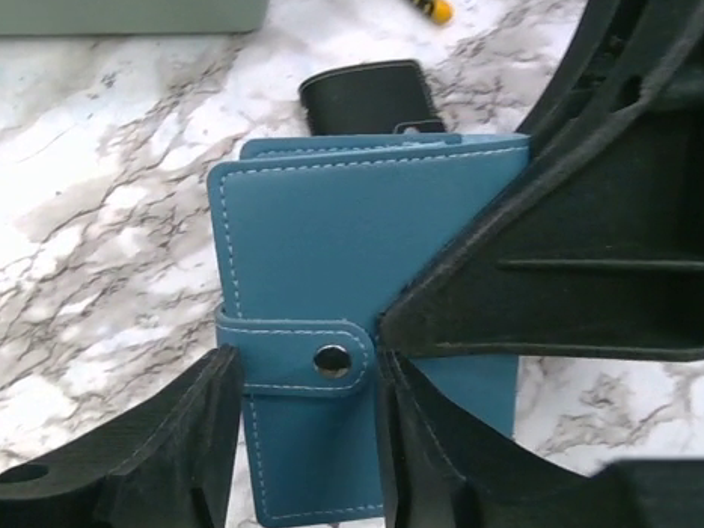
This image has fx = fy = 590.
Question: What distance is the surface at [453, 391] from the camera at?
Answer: Approximately 0.164 metres.

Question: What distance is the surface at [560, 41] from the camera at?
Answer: Approximately 0.420 metres.

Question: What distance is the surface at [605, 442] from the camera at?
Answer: Approximately 0.340 metres.

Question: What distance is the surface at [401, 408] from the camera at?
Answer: Approximately 0.110 metres.

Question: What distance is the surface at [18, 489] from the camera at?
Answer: Approximately 0.061 metres.

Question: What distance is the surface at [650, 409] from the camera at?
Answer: Approximately 0.352 metres.

